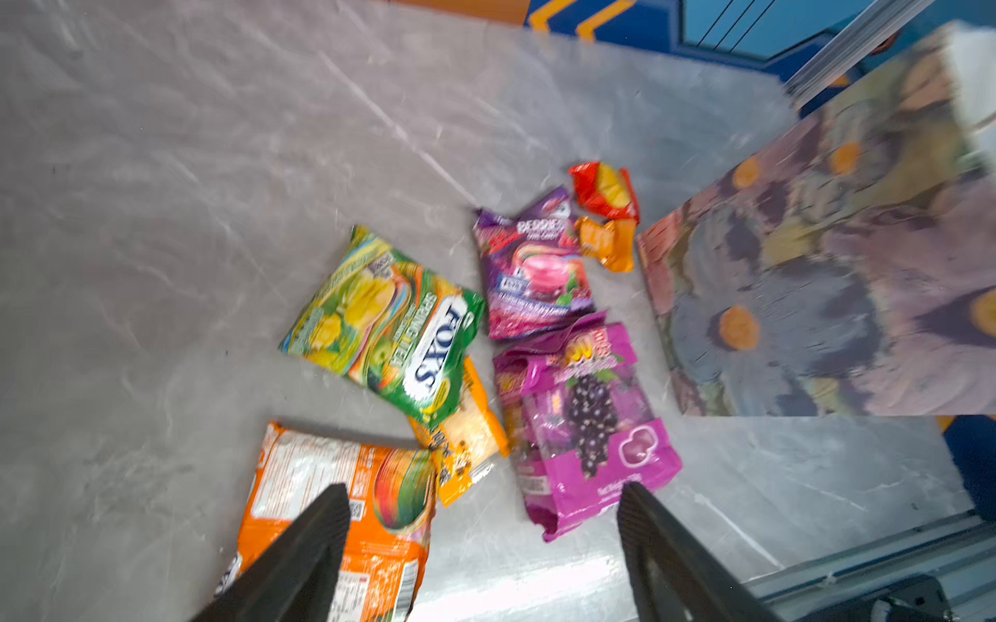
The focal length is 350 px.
Horizontal position check: is the red sachet located at x=603, y=187 right or left of the green bag located at x=387, y=327 in the image?
A. left B. right
=> B. right
Without moving the gripper, would the purple grape bag located at x=587, y=426 need to be moved left to get in line with it?
A. Yes B. No
=> A. Yes
which is closer to the gripper fingertips, the orange sachet located at x=605, y=242 or the small yellow packet located at x=468, y=436?
A. the small yellow packet B. the orange sachet
=> A. the small yellow packet
To bring the small yellow packet located at x=468, y=436 over to the green bag located at x=387, y=327, does the robot need to move it down or up in the image?
A. down B. up
=> B. up
Toward the small yellow packet located at x=468, y=436 in the image: is the red sachet located at x=603, y=187 moved up or down?
A. up B. down
=> B. down
